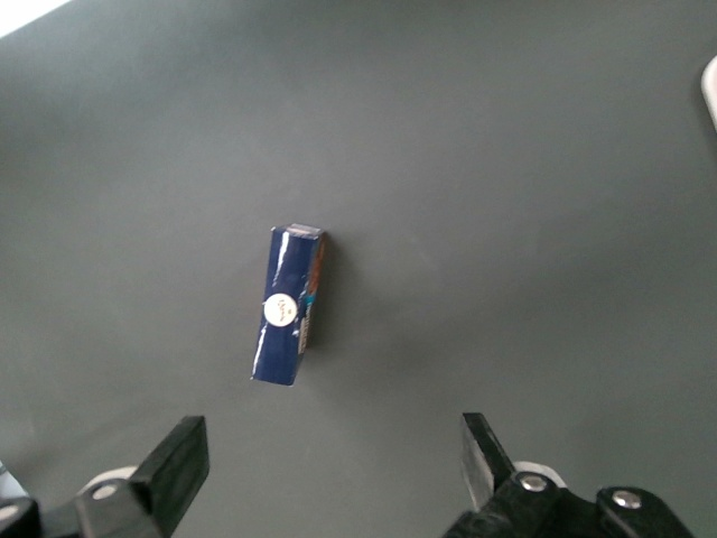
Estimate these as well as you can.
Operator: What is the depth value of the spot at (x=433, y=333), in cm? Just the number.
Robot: 55.3
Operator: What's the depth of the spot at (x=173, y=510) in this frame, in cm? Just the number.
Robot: 12.4
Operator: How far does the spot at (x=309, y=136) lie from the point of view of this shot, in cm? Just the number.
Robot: 51.5
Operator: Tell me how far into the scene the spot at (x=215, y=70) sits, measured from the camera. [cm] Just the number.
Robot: 50.4
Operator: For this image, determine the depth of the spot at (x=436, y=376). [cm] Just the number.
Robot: 56.3
